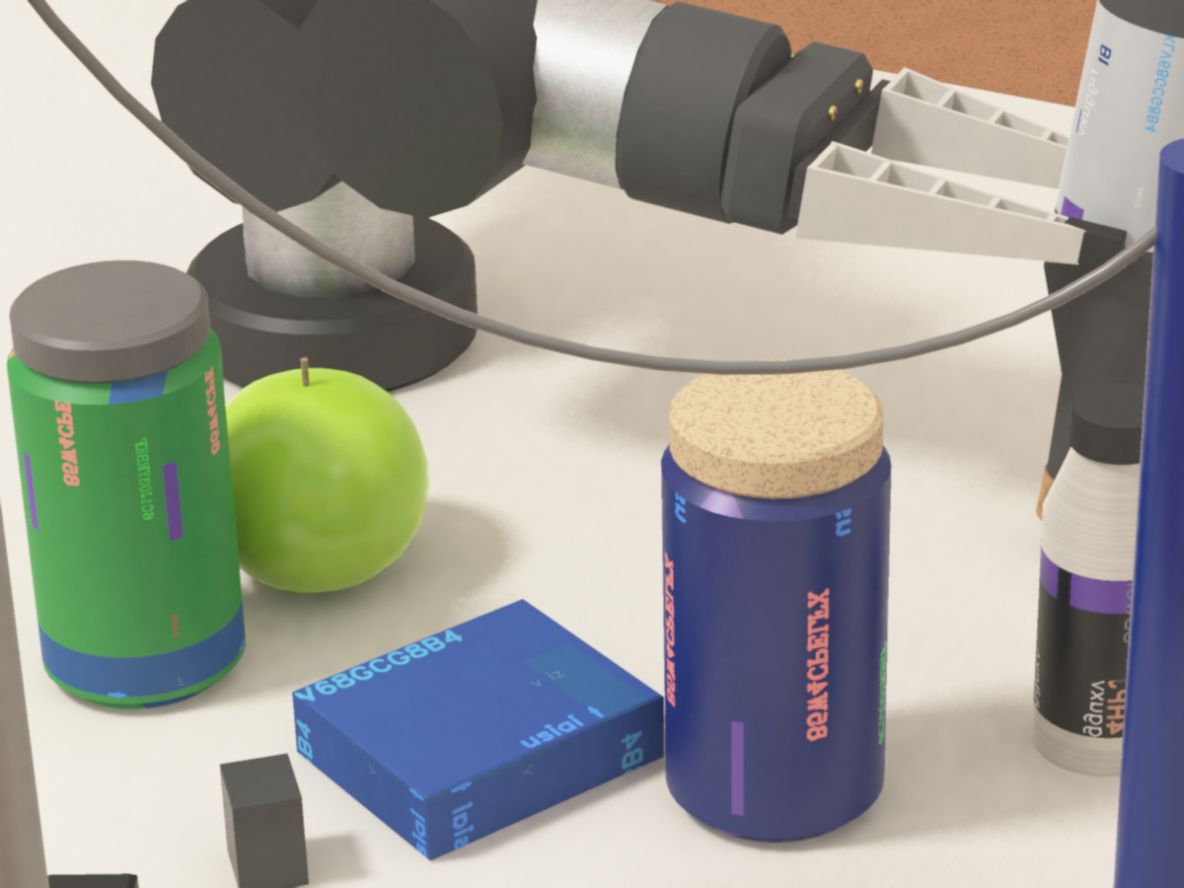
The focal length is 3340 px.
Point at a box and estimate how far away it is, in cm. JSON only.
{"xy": [478, 727], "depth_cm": 106.9}
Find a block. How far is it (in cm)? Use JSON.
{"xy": [264, 823], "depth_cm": 102.3}
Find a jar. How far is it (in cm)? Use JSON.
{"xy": [126, 482], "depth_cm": 108.0}
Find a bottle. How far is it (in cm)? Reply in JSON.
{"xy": [1088, 584], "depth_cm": 104.7}
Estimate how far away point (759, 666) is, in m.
1.01
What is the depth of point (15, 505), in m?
1.25
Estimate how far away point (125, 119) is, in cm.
157.2
